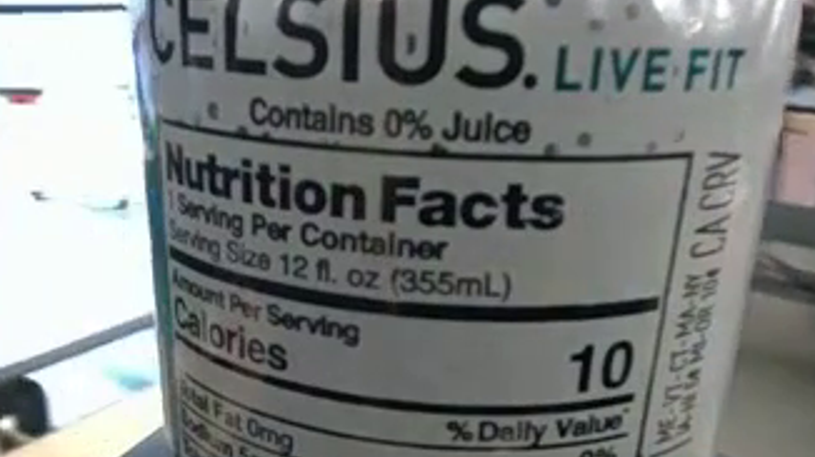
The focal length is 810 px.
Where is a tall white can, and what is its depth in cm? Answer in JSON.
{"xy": [466, 68], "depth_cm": 5.1}
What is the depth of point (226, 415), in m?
0.07
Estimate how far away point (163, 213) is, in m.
0.07
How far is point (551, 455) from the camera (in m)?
0.06
